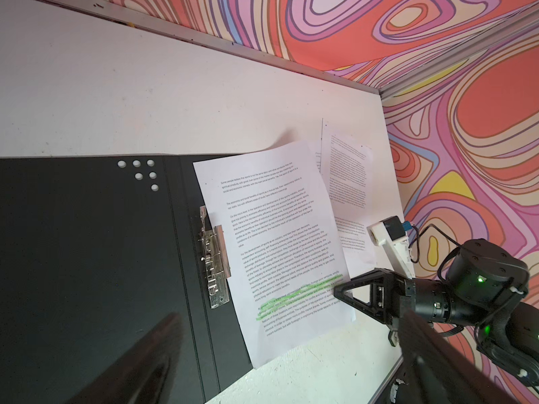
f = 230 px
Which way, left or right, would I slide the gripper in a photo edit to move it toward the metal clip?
left
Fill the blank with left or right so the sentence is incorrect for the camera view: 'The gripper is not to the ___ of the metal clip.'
right
